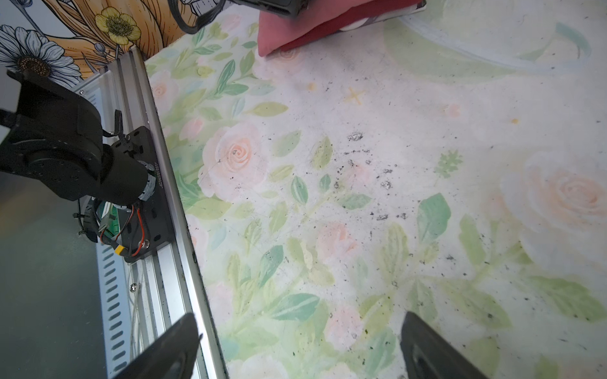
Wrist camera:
Q1. Who's farther from the camera here, the spot at (69, 15) or the small yellow cross at (354, 95)?
A1. The spot at (69, 15).

Q2. How far is the spot at (95, 285) from where the picture was taken, in mm?
A2. Approximately 281 millimeters.

Q3. Give an estimate of the distance between the spot at (95, 285) and the spot at (69, 15). Report lengths in mm.
A3. Approximately 433 millimeters.

Q4. what is distance of the spot at (185, 156) to the camera
Report lengths in mm.
A4. Approximately 325 millimeters.

